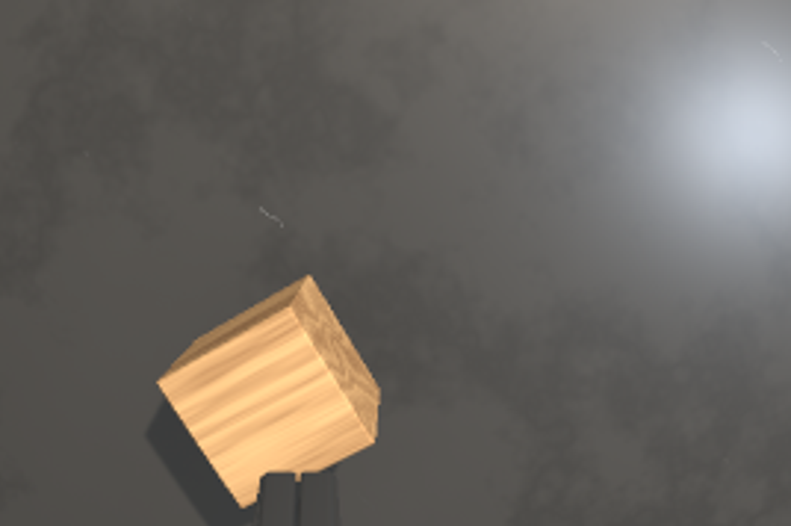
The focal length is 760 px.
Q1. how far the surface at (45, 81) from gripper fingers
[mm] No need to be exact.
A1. 153 mm away.

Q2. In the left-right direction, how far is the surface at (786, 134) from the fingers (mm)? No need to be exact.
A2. It's 146 mm right.

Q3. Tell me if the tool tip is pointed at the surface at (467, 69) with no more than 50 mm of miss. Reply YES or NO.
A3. NO

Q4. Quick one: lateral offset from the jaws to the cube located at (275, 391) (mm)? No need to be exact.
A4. Should be 8 mm left.

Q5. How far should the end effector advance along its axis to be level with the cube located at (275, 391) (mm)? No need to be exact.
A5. Close to 46 mm.

